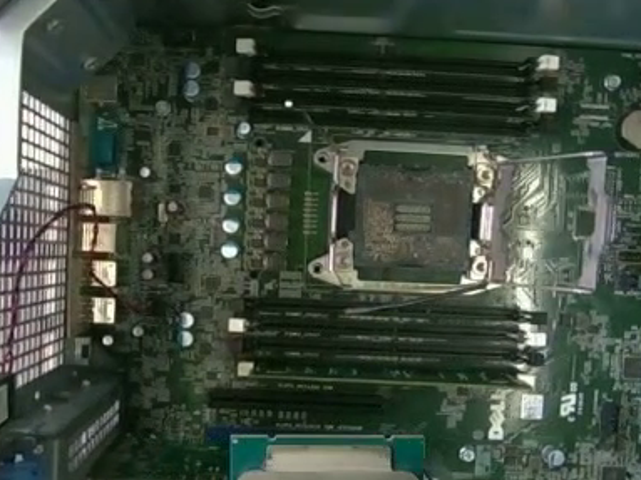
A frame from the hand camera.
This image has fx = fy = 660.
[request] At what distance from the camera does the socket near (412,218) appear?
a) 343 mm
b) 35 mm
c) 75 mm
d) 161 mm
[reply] a
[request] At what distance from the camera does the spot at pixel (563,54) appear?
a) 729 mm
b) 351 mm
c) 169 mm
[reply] b
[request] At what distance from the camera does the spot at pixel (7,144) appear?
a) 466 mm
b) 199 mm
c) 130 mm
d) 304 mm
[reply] b
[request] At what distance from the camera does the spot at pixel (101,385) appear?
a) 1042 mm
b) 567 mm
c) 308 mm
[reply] c
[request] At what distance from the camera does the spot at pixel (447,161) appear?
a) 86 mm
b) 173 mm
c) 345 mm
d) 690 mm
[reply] c
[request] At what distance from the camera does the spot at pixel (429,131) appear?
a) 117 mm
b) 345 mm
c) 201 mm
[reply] b
